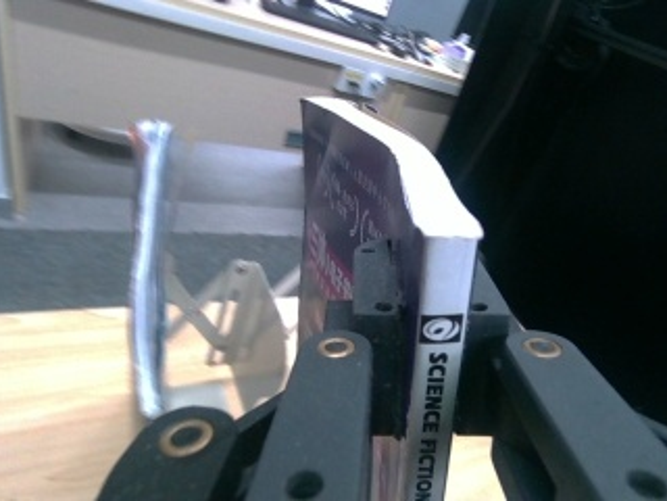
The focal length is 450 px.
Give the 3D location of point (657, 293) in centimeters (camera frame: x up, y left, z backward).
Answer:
(-11.6, -88.2, -116.6)

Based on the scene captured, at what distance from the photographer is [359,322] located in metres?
0.079

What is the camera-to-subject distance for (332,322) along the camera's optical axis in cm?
8.5

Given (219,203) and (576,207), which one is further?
(219,203)

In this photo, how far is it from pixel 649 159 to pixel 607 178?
5.44 inches

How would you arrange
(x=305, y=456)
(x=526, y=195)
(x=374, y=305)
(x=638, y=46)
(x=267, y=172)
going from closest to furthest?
(x=305, y=456) → (x=374, y=305) → (x=638, y=46) → (x=526, y=195) → (x=267, y=172)

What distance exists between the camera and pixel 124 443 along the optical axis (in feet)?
1.307

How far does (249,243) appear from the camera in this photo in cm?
172.8

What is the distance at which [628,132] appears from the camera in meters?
1.261

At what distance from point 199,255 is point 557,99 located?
131.7cm

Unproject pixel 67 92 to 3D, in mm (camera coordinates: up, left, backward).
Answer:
(444, 747, -1318)

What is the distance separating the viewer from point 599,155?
1.351 metres

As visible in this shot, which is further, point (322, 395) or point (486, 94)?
point (486, 94)

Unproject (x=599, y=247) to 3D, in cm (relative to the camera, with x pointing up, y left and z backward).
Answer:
(1.0, -82.5, -134.7)

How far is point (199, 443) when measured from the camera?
0.058 m

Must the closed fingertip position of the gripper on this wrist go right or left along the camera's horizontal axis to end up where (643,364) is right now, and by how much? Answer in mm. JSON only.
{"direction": "right", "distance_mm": 842}

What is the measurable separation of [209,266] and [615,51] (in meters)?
1.431

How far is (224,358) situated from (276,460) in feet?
1.402

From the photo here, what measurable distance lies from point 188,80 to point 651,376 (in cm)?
158.0

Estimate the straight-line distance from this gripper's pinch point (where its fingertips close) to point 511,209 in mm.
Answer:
1696

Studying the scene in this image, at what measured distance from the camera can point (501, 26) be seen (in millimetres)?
1331

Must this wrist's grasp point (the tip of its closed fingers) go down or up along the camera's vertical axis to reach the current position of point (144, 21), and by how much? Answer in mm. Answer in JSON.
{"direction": "up", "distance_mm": 629}

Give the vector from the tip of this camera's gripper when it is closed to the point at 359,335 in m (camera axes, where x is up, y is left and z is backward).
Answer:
(-0.007, 0.013, 0.038)

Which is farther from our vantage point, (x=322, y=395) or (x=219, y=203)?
(x=219, y=203)

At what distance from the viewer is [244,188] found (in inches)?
79.77

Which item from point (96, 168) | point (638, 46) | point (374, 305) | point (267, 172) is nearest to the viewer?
point (374, 305)

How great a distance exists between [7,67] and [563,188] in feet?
5.455
